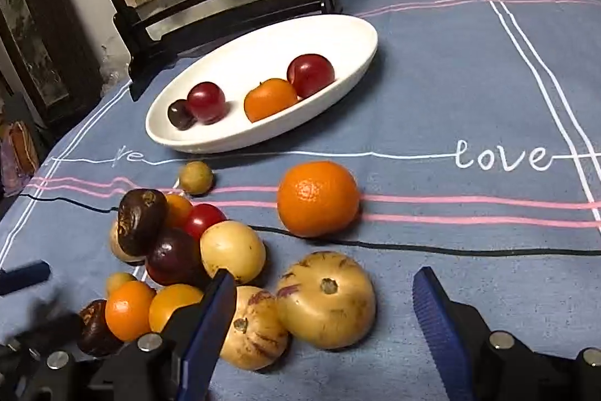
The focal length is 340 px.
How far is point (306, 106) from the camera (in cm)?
24.1
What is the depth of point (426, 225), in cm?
18.1
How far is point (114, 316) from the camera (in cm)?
15.8
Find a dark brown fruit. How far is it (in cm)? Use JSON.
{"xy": [139, 217], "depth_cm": 17.9}
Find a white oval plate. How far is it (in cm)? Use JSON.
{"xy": [259, 55], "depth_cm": 40.1}
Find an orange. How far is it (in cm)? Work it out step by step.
Pixel: (317, 197)
Endpoints: (277, 209), (357, 187)
Size in pixels = √((357 - 277)² + (209 - 187)²) = 83 px
True size ≈ 4.5 cm
Depth = focal length · true size / size in pixels = 340 · 4.5 / 83 = 18.4 cm
